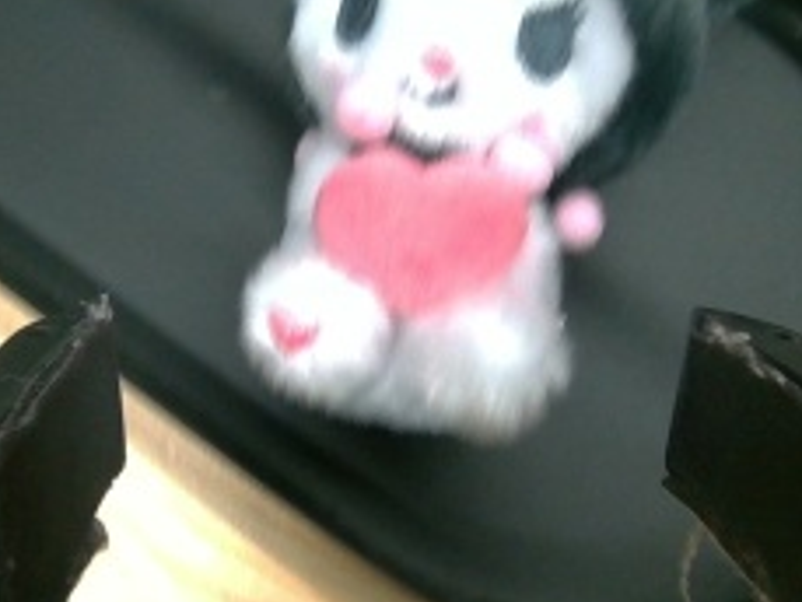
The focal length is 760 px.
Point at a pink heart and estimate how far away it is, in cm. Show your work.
Position in the image: (422, 225)
Opposite edges: (318, 221), (520, 246)
Size in the image = √((520 − 318)² + (246 − 221)²) = 204 px
True size ≈ 3.0 cm
Distance from the camera = focal length × true size / size in the image = 760 × 3.0 / 204 = 11.2 cm
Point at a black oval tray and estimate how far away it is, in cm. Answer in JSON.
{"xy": [26, 54], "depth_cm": 16.9}
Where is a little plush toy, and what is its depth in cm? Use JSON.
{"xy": [499, 22], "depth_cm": 11.9}
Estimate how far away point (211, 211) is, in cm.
16.5
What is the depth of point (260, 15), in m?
0.170
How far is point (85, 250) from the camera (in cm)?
16.3
